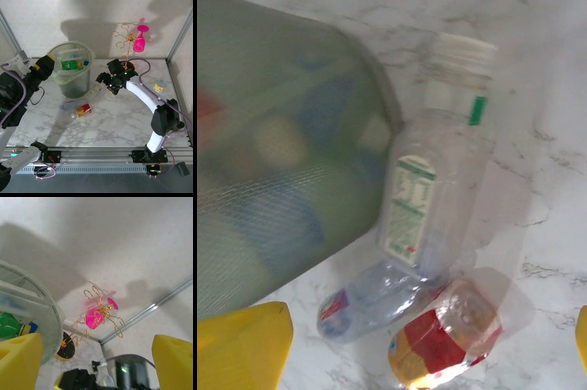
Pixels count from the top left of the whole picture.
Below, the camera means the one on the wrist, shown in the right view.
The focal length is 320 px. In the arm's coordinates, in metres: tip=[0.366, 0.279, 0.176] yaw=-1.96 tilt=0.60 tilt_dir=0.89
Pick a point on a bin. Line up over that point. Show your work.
Bin: pixel (254, 163)
Going straight down, the gripper lands at: (559, 200)
Error right in the image ~ -0.117 m
Error up in the image ~ 0.034 m
Image right, in the arm's axes = (cos(yaw), sin(yaw)) = (cos(-1.96), sin(-1.96)) = (-0.379, -0.925)
Image up, in the arm's axes = (-sin(yaw), cos(yaw)) = (0.925, -0.379)
Move = error right * image right + error up * image up = -0.117 * (-0.379, -0.925) + 0.034 * (0.925, -0.379) = (0.076, 0.095) m
New position = tip + move = (0.366, 0.279) + (0.076, 0.095) = (0.442, 0.374) m
Length of the move = sqrt(0.076**2 + 0.095**2) = 0.122 m
Lined up to begin with (within 0.02 m)? 0.122 >= 0.02, so no
